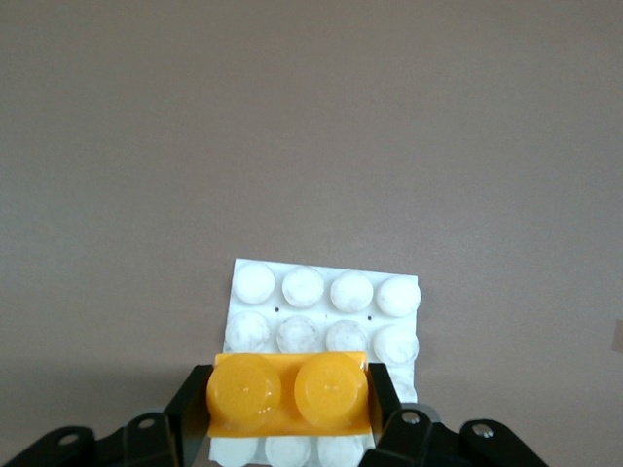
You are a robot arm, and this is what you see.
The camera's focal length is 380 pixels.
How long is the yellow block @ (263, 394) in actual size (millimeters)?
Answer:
59
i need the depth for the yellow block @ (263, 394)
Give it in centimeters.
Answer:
13.6
